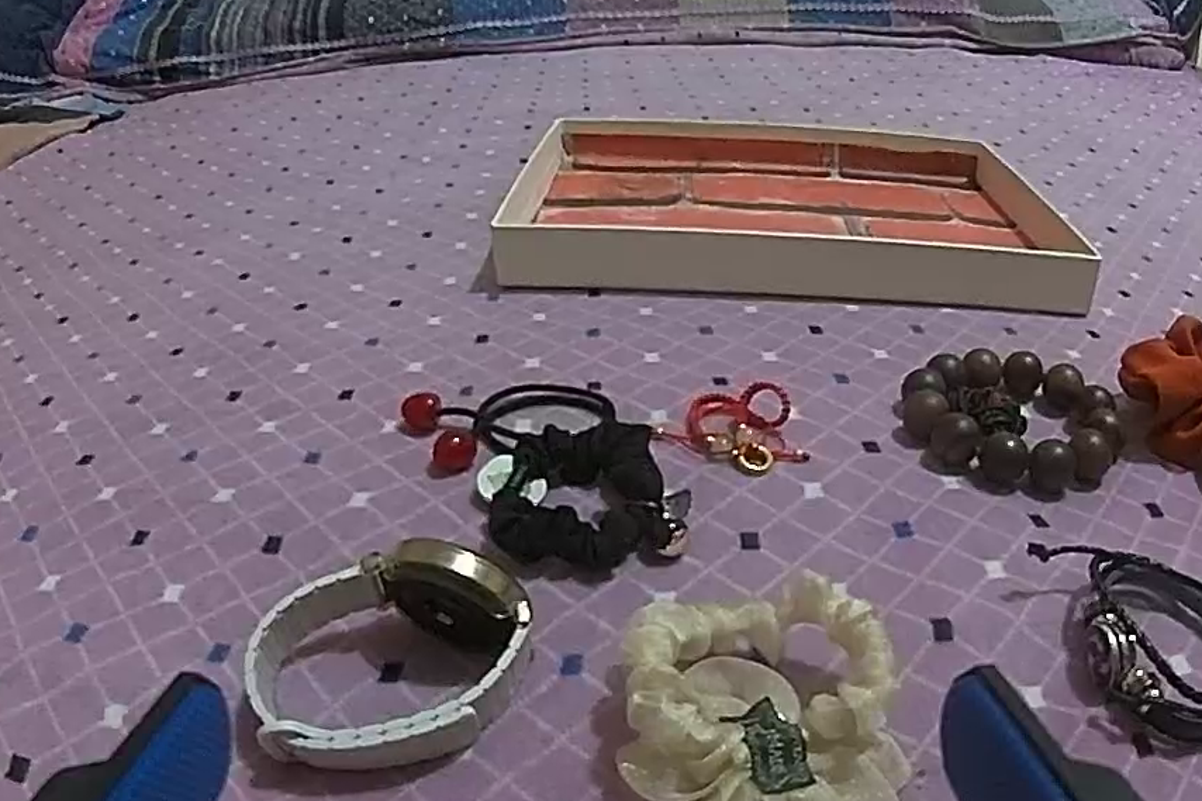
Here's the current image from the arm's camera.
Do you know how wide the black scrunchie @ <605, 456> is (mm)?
57
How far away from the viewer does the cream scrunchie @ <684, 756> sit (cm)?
18.7
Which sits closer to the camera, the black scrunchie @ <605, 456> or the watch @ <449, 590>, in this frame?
watch
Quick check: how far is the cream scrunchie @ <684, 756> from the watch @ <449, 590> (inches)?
3.0
